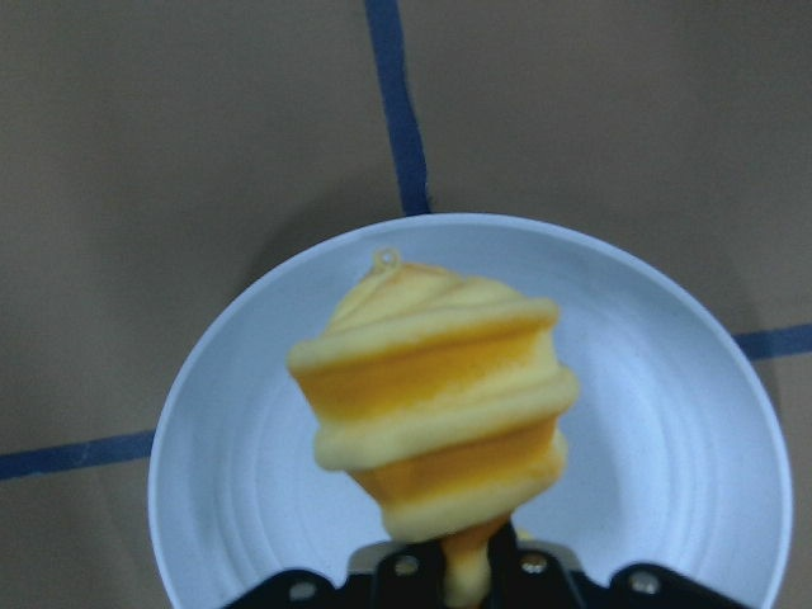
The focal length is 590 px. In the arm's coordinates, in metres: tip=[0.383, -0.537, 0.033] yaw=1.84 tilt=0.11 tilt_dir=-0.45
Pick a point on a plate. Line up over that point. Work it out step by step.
Plate: at (675, 481)
Spot straight below the gripper: (453, 462)
Error right in the image ≈ 0.073 m
Error up in the image ≈ -0.007 m
Image right, in the arm's axes = (cos(yaw), sin(yaw)) = (cos(1.84), sin(1.84)) = (-0.266, 0.964)
Image up, in the arm's axes = (-sin(yaw), cos(yaw)) = (-0.964, -0.266)
Move = error right × image right + error up × image up = 0.073 × (-0.266, 0.964) + (-0.007) × (-0.964, -0.266) = (-0.013, 0.072) m
Target = tip + move = (0.383, -0.537) + (-0.013, 0.072) = (0.370, -0.465) m
Length of the move = √((-0.013)² + 0.072²) = 0.073 m
Lined up to begin with (within 0.02 m)? 0.073 ≥ 0.02, so no
